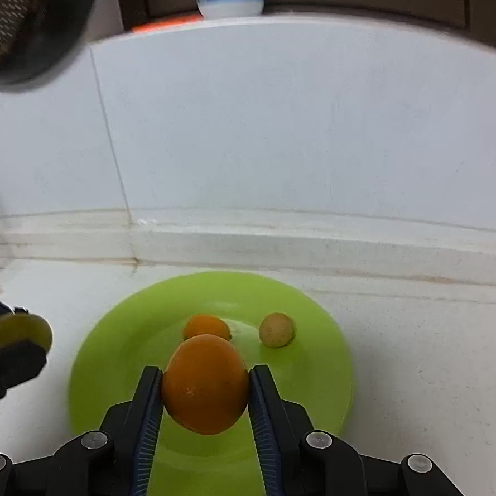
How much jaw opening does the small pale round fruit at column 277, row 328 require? 2.9 cm
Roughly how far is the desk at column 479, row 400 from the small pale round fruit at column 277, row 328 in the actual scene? 18.9 cm
